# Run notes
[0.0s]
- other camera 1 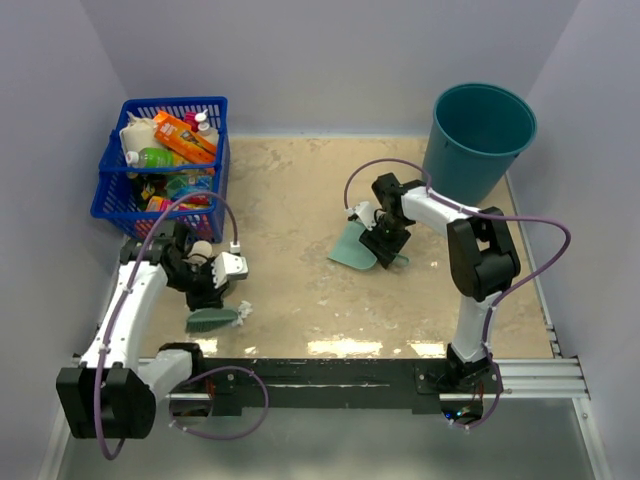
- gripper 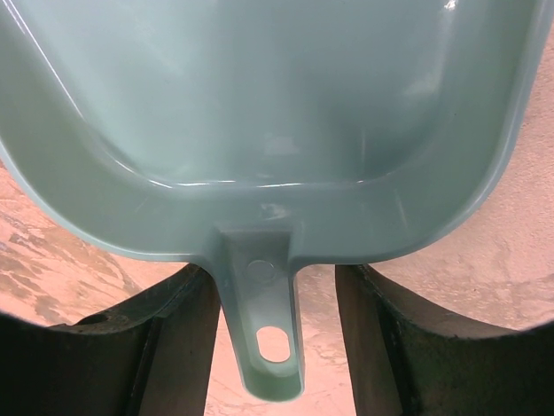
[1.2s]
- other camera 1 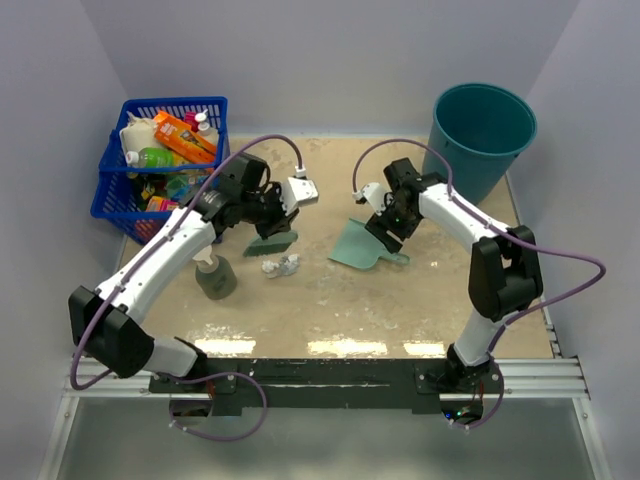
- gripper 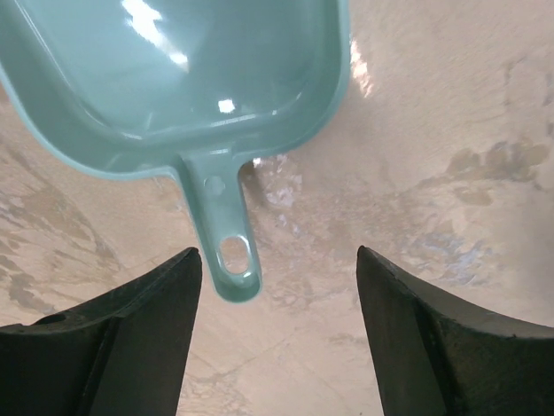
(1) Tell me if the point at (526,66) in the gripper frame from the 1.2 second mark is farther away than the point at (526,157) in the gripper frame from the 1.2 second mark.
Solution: Nope.
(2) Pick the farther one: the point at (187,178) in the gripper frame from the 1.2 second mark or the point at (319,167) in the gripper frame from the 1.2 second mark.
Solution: point at (319,167) in the gripper frame from the 1.2 second mark
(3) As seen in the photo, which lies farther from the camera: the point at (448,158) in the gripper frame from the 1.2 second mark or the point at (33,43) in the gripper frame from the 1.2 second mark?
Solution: point at (448,158) in the gripper frame from the 1.2 second mark
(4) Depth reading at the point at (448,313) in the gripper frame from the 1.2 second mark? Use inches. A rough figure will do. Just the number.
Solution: 3
